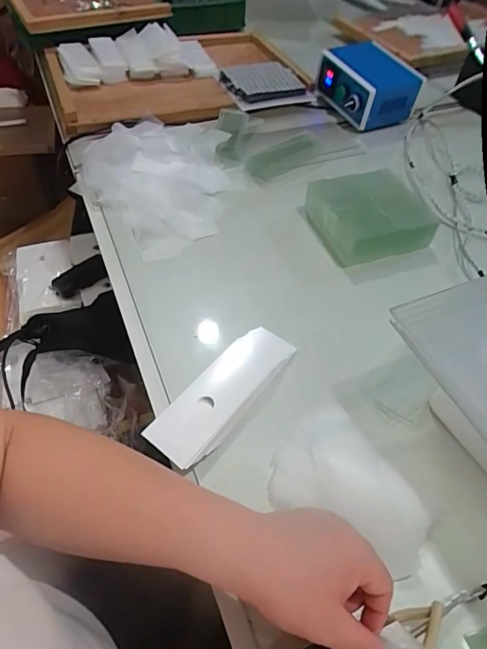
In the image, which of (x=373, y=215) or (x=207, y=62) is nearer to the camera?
(x=373, y=215)

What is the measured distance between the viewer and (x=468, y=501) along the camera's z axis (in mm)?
395

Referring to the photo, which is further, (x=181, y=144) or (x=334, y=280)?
(x=181, y=144)

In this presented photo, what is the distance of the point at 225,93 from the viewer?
796 mm

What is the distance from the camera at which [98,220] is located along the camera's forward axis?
617 mm

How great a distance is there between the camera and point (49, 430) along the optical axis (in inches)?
12.58

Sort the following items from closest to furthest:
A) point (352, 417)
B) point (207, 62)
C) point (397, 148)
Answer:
1. point (352, 417)
2. point (397, 148)
3. point (207, 62)

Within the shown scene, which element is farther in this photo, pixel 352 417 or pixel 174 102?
pixel 174 102

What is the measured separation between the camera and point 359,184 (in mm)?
622

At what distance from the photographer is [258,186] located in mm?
671

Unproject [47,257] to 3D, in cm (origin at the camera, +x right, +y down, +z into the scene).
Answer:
(-39.5, -13.5, 84.9)

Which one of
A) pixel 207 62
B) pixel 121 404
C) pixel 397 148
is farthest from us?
pixel 207 62

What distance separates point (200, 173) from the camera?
0.657 m

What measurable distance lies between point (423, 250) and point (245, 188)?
0.936ft

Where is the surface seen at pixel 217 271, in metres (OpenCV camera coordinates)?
(-0.035, -0.070, 0.550)

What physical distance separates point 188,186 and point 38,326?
34.4cm

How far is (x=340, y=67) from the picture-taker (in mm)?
782

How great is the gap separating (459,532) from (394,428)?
0.105 metres

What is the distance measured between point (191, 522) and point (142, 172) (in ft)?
1.727

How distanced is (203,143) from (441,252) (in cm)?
40.5

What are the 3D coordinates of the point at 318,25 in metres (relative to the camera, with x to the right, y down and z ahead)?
(0.203, -0.806, 1.135)

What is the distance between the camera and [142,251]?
56.7 centimetres

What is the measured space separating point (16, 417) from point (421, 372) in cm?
40.3
